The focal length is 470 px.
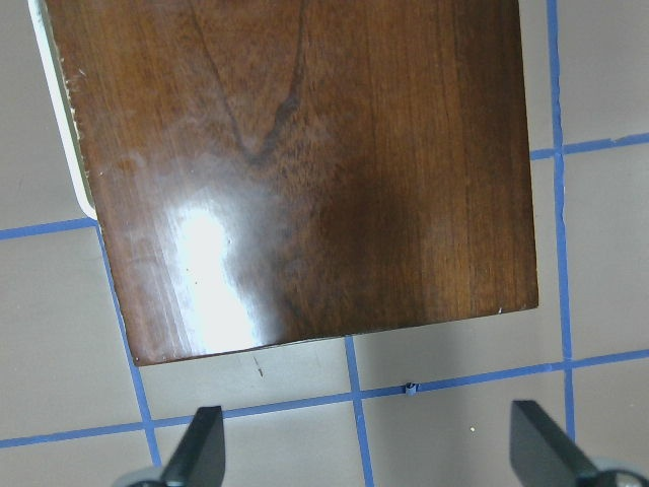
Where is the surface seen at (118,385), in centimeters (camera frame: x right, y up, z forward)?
(-23.7, -15.8, 53.2)

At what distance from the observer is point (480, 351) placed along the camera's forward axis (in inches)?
20.93

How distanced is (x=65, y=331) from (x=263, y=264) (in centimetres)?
34.8

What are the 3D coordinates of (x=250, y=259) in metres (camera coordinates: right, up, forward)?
(-0.047, -0.009, 0.290)

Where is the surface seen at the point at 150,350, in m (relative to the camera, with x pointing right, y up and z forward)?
(-0.112, -0.067, 0.299)

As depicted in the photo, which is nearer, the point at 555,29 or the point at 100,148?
the point at 100,148

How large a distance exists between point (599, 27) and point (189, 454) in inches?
21.12

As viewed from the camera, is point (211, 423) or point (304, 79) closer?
point (211, 423)

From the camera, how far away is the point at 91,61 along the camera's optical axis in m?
0.26

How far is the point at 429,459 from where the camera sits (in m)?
0.56

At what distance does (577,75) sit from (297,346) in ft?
1.34

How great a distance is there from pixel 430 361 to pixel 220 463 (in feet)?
1.39

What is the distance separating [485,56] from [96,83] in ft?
0.73

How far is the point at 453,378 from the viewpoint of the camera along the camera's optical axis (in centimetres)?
53.8

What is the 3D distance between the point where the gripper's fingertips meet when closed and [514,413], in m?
0.05

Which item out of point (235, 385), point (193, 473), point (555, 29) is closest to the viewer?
point (193, 473)

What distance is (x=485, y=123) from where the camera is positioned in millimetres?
276

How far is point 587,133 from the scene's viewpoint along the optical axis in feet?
1.60

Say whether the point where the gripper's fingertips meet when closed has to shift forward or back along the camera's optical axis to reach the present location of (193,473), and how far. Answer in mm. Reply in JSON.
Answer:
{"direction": "back", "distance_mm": 46}

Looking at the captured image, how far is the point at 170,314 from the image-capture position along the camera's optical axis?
295mm

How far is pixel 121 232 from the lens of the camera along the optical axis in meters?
0.28

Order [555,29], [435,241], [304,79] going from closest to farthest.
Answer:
[304,79], [435,241], [555,29]

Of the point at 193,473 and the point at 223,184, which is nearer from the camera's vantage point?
the point at 193,473

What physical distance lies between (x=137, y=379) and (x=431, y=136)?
43.3 cm

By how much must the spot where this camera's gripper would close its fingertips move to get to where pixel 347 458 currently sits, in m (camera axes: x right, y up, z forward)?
(0.011, -0.194, 0.395)

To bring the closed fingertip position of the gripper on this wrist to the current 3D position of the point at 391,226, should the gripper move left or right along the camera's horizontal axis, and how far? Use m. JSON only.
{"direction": "right", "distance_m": 0.027}

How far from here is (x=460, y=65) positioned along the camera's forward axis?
0.885 feet
